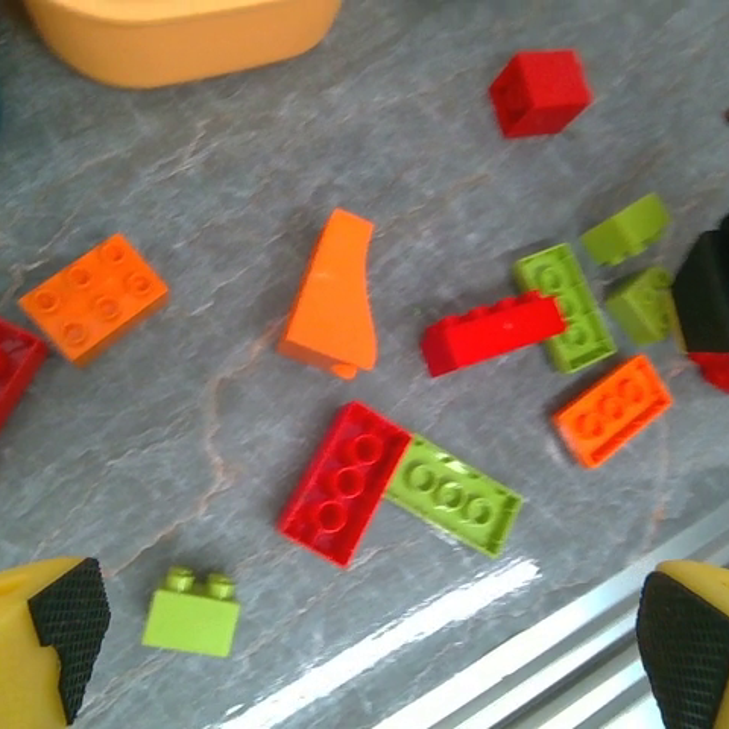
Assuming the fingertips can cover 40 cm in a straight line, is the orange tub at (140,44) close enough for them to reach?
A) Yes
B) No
A) Yes

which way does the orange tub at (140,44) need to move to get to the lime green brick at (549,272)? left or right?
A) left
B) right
B) right

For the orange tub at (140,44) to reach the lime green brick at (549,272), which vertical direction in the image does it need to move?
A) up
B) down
B) down

